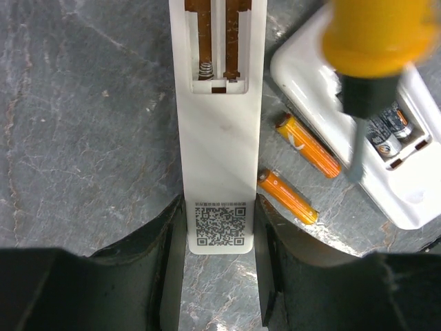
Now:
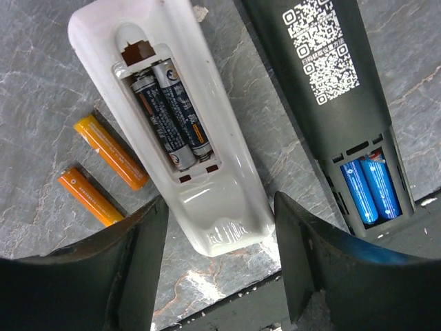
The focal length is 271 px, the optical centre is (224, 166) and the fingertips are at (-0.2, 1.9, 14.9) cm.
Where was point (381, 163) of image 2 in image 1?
out of view
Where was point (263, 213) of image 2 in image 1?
out of view
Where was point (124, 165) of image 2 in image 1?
[324, 155]
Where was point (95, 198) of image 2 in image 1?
[293, 193]
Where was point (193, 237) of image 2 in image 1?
[401, 214]
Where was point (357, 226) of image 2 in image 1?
out of view
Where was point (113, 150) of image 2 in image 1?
[315, 143]
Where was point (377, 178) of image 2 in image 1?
out of view
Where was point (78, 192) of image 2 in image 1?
[281, 191]
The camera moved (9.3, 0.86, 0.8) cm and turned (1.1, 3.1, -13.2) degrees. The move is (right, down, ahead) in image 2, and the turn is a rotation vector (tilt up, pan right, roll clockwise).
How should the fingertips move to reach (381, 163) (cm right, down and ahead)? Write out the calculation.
Match in image 1: out of view, so can't triangulate
Depth by eye ≈ 13.3 cm
Right of the camera = (x - centre x) × depth / focal length = (381 - 224) × 13.3 / 271 = 7.7 cm
Down from the camera = (y - centre y) × depth / focal length = (163 - 166) × 13.3 / 271 = -0.1 cm
From the fingertips = (right, down, depth) - fingertips = (7.7, -0.1, 13.3) - (-0.2, 1.9, 14.9) = (7.9, -2.0, -1.6) cm
Would closing now pinch that exact spot? no
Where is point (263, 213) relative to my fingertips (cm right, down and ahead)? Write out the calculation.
Match in image 1: out of view, so can't triangulate
Depth by eye ≈ 13.4 cm
Right of the camera = (x - centre x) × depth / focal length = (263 - 224) × 13.4 / 271 = 1.9 cm
Down from the camera = (y - centre y) × depth / focal length = (213 - 166) × 13.4 / 271 = 2.3 cm
From the fingertips = (right, down, depth) - fingertips = (1.9, 2.3, 13.4) - (-0.2, 1.9, 14.9) = (2.1, 0.4, -1.5) cm
Would closing now pinch that exact spot? maybe
